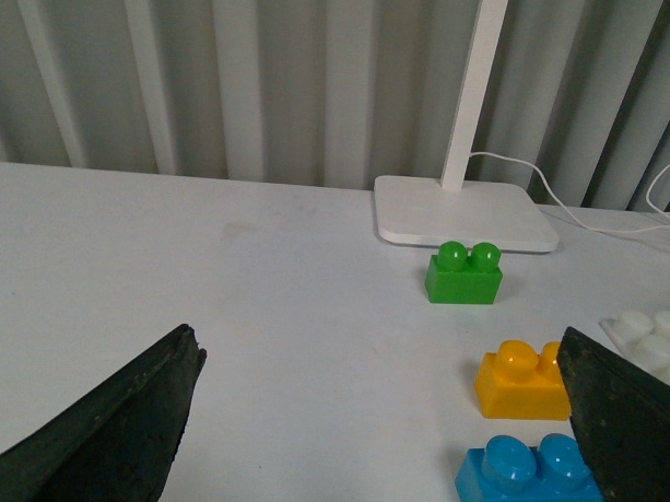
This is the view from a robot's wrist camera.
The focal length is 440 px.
Q1. quick check: pixel 119,135 or pixel 643,415 closer to cam?
A1. pixel 643,415

Q2. I'd like the distance from the camera to pixel 290,401. Use inches.
A2. 13 inches

Q3. Order pixel 614,397 and pixel 503,172 by distance to the camera: which is closest?
A3. pixel 614,397

Q4. delta depth pixel 589,294 vs pixel 37,384? Use inches.
A4. 5 inches

Q5. dist pixel 614,397 to pixel 503,172? Use inches.
A5. 25 inches

Q6. Please give distance of pixel 37,384 from pixel 643,415. Use inches.
A6. 15 inches

